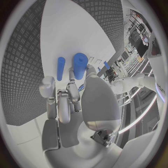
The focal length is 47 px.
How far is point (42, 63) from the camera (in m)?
0.06
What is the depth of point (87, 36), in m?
0.08
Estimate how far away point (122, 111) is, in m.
1.81
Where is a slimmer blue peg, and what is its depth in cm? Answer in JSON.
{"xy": [60, 68], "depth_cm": 8.4}
